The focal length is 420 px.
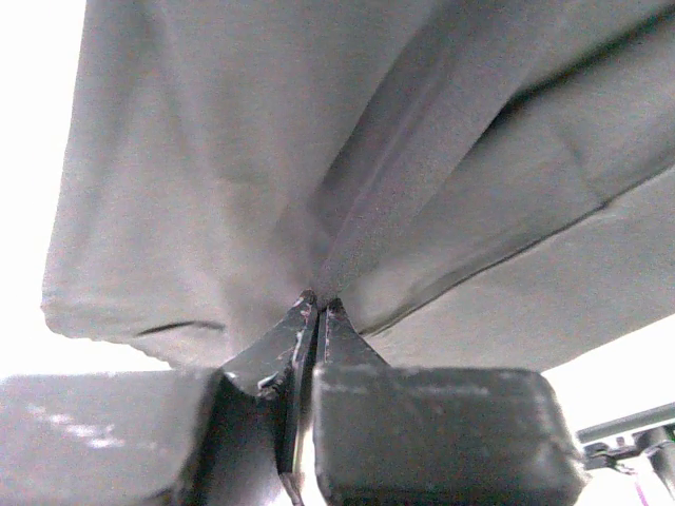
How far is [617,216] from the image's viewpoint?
0.146m

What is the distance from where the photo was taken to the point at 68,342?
0.810 feet

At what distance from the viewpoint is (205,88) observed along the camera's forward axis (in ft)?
0.421

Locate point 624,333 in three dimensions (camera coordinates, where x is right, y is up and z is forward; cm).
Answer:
(13.7, -3.7, 19.6)

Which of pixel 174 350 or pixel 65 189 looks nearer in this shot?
pixel 65 189

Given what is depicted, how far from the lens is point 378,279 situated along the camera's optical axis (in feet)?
0.584

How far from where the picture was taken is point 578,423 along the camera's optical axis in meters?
0.271

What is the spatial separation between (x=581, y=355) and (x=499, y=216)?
113mm

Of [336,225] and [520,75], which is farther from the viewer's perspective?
[336,225]

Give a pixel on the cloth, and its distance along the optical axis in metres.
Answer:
[315, 137], 0.138 metres

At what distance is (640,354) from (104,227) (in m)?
0.262

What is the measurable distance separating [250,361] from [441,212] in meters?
0.095

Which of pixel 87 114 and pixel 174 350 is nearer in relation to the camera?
pixel 87 114

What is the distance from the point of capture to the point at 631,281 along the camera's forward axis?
0.555 feet

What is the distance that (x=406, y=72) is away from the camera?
0.119 m

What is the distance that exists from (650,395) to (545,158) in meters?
0.193

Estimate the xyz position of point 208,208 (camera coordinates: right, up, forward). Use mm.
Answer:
(-51, 19, 163)

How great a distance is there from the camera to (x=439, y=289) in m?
0.182
